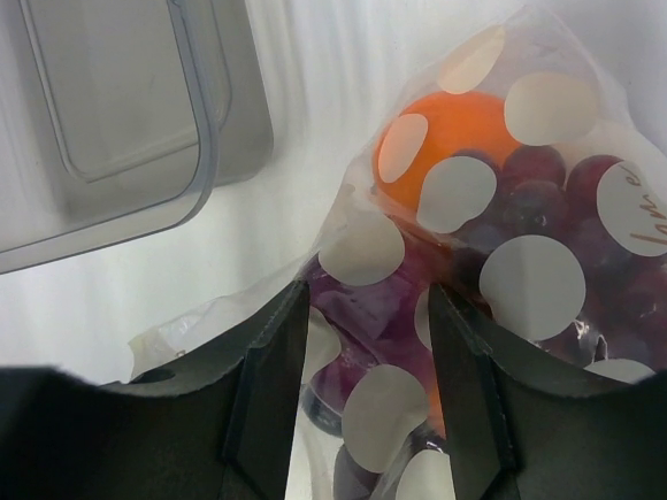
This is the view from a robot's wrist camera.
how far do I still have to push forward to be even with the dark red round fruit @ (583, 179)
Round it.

0.02 meters

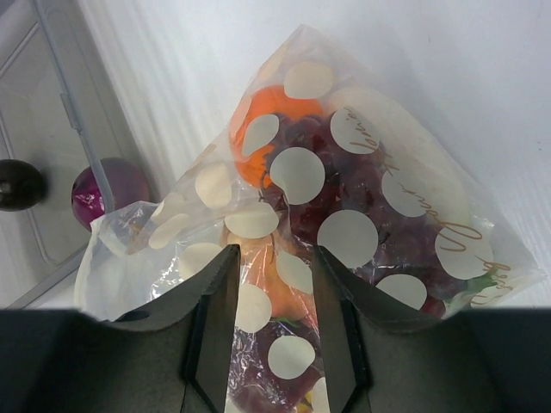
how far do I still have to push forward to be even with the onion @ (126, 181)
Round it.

0.15 meters

